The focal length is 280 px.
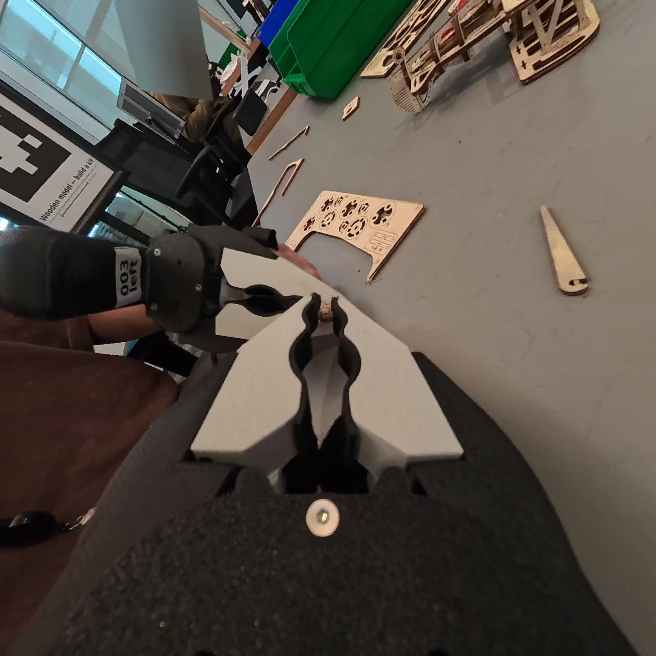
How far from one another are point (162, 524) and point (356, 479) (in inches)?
4.42

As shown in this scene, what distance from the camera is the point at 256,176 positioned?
1.955 feet

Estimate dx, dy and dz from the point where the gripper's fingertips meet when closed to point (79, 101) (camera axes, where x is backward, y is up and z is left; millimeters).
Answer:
(-3632, 3097, 3412)

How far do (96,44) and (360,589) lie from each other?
583.0 centimetres

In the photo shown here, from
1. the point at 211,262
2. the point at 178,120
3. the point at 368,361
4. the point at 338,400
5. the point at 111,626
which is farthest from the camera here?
the point at 178,120

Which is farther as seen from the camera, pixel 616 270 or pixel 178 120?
pixel 178 120

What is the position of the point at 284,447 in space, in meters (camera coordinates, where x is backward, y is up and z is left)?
(-0.069, -0.030, 0.011)

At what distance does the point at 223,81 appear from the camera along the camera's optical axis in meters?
1.54

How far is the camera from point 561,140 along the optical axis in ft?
0.49

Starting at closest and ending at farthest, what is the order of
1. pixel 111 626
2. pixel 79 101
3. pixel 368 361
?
pixel 111 626, pixel 368 361, pixel 79 101

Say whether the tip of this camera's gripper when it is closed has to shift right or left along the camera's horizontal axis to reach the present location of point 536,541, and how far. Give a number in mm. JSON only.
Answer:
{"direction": "right", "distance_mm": 39}

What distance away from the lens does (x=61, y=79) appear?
3.61 meters

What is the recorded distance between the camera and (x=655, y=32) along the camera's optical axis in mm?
139

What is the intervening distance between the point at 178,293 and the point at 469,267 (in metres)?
0.19

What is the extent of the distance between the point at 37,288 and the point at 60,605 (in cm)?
13.7

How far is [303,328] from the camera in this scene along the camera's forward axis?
10.8 cm

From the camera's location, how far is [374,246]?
21.3 cm

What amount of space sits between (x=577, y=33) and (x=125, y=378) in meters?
0.48

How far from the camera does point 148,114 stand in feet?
5.11

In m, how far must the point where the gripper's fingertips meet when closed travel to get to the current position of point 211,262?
0.10

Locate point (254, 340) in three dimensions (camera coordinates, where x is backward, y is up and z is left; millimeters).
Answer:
(-102, -5, 27)

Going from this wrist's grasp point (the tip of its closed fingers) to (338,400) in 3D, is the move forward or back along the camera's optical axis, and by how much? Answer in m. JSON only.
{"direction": "forward", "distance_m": 0.025}

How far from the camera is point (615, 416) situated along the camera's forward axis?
0.09 metres

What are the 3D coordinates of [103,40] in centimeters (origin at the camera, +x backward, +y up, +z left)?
(-349.7, 365.3, 285.4)

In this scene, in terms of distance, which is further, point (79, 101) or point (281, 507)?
point (79, 101)

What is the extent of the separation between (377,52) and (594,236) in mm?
475

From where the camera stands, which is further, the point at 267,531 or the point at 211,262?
the point at 211,262
